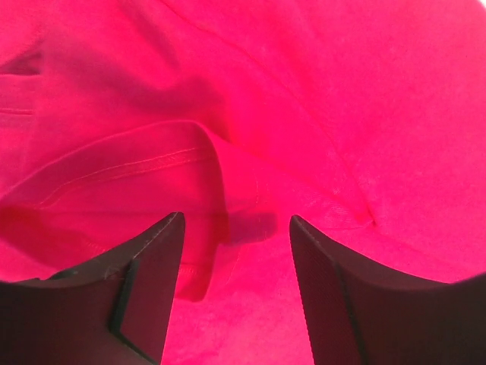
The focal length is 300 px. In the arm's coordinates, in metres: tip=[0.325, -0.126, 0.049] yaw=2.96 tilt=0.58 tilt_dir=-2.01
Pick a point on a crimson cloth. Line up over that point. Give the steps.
Crimson cloth: pixel (241, 115)
Where the gripper would land: (226, 199)
Gap right in the picture ≈ 0.009 m
Gap up in the picture ≈ 0.048 m
Picture right, in the arm's axes = (cos(yaw), sin(yaw)) = (cos(2.96), sin(2.96)) = (-0.984, 0.181)
Picture up, in the arm's axes = (-sin(yaw), cos(yaw)) = (-0.181, -0.984)
Move = gap right × picture right + gap up × picture up = 0.009 × (-0.984, 0.181) + 0.048 × (-0.181, -0.984) = (-0.018, -0.046) m
Target = tip + move = (0.325, -0.126) + (-0.018, -0.046) = (0.307, -0.172) m
Distance to move = √((-0.018)² + (-0.046)²) = 0.049 m
Lined up before the move (within 0.02 m)? 0.049 ≥ 0.02, so no
